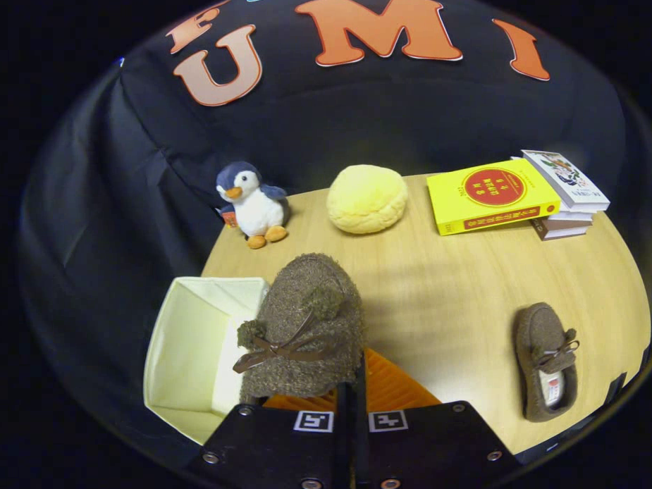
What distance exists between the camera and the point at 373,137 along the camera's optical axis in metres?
0.551

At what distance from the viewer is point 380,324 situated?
1.140 feet

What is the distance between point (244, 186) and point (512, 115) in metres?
0.704

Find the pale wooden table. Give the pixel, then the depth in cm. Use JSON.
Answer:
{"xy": [459, 304], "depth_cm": 31.8}

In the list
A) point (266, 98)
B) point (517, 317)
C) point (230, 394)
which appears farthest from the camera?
point (266, 98)

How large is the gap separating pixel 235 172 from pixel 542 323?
2.076ft

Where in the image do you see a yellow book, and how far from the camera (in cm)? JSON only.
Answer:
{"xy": [490, 199], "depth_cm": 36.0}

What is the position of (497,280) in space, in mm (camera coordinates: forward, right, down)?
(315, 292, 69)

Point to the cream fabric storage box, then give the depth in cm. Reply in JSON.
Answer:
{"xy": [191, 345], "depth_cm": 31.5}

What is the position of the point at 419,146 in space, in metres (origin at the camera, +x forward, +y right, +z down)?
(0.532, 0.239, -0.305)

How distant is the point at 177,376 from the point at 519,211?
69.2 centimetres

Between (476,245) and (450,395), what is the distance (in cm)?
31.3

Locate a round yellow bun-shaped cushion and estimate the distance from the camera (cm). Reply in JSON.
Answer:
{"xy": [366, 199], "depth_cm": 41.3}

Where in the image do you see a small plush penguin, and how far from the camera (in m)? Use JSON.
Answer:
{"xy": [251, 204], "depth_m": 0.509}

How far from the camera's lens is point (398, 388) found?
0.267 ft

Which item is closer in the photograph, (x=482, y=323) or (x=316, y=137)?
(x=482, y=323)

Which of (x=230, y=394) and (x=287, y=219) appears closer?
(x=230, y=394)

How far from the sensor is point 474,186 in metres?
0.402

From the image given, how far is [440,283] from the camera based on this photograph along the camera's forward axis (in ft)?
1.162

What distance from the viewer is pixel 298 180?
2.442ft

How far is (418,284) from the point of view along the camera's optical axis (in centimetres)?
36.9

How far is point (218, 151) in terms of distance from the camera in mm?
723
